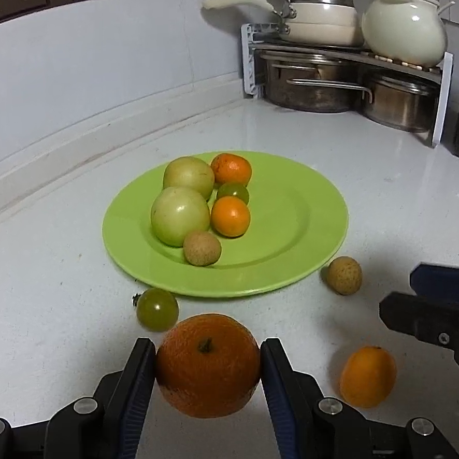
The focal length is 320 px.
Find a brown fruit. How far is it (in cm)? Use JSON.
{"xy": [209, 356], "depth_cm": 10.1}
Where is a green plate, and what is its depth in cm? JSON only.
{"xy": [298, 211], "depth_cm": 28.0}
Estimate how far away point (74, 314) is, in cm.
22.6
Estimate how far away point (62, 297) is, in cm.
24.0
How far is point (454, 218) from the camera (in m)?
0.270
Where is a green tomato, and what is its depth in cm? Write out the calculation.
Pixel: (157, 310)
Edges: (152, 288), (161, 331)
Apparent size = √((161 − 152)² + (331 − 288)²) = 44 px
Physical size ≈ 2.8 cm
Distance from the camera = focal length × physical size ÷ apparent size = 320 × 2.8 ÷ 44 = 20.4 cm
